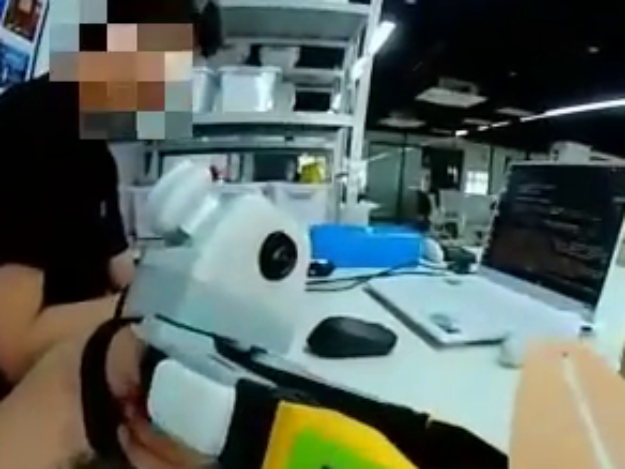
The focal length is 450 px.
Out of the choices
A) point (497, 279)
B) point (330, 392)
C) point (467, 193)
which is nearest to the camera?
point (330, 392)

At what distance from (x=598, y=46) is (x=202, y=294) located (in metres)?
4.54

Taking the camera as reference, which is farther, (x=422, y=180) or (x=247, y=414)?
(x=422, y=180)

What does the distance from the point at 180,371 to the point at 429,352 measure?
1.338 ft

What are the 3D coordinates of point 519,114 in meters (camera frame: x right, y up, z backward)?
(2.428, 1.601, -5.105)

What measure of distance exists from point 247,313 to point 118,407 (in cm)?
8.1

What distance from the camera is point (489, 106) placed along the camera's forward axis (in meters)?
5.29

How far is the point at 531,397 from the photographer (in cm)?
12.8

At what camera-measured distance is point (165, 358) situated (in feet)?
0.45

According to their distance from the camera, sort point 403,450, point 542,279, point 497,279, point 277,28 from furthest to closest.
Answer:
point 277,28
point 497,279
point 542,279
point 403,450

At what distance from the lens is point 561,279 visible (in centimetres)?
61.5

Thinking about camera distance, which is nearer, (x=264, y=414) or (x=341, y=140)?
(x=264, y=414)

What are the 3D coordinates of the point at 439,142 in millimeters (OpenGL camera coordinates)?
(1588, 1241, -5698)

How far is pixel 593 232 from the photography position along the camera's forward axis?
0.57 meters

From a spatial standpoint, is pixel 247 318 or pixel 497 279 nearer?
pixel 247 318

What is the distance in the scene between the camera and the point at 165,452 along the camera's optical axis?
0.603ft

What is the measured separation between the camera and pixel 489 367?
1.428 feet

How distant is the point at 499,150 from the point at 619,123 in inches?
62.81

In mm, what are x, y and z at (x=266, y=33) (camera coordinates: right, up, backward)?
(-328, 1115, -2347)

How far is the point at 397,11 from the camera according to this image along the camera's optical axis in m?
3.92

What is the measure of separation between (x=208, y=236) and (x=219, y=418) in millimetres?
88

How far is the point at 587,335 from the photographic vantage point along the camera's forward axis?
0.54 meters

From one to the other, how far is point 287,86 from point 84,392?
3248 mm
